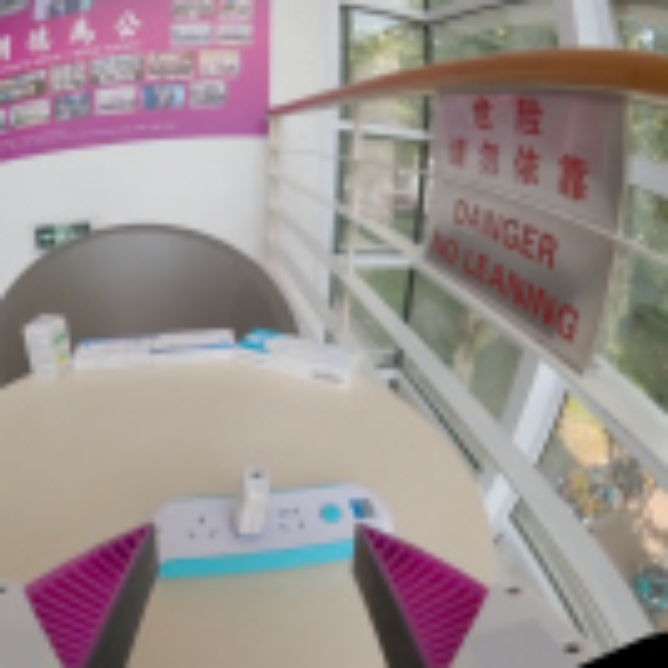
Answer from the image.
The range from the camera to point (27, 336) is 0.46 meters.
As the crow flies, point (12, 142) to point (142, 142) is 0.75 meters.
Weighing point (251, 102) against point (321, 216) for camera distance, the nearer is point (251, 102).
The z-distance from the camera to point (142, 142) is 1.96 meters.
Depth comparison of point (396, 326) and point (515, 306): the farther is point (396, 326).
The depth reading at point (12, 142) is 1.69 meters.
